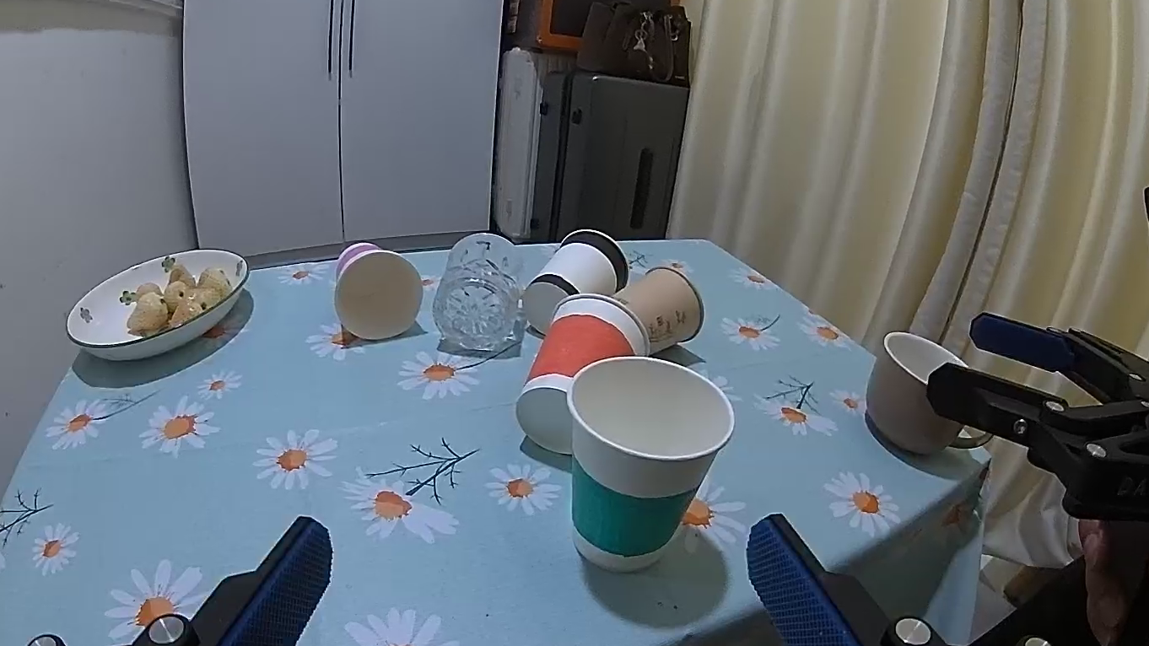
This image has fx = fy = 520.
**how wide the teal-and-white paper cup at [650, 424] is (m)? Reply in plain English.**
That'd be about 0.061m.

**Which one is farther, camera-wise: the teal-and-white paper cup at [650, 424] or the brown cup at [664, 298]? Reply in plain English.**
The brown cup.

**Length of the teal-and-white paper cup at [650, 424] (m)? Reply in plain English.**
Probably 0.103m.

